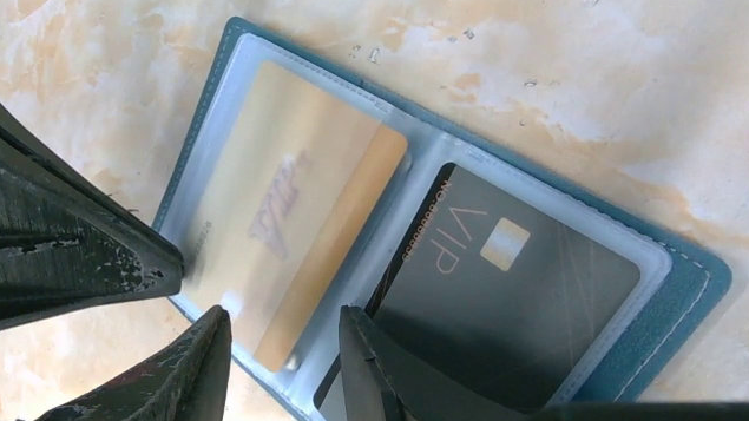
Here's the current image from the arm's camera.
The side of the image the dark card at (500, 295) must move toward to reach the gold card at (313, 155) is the left.
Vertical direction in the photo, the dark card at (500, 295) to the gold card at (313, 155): up.
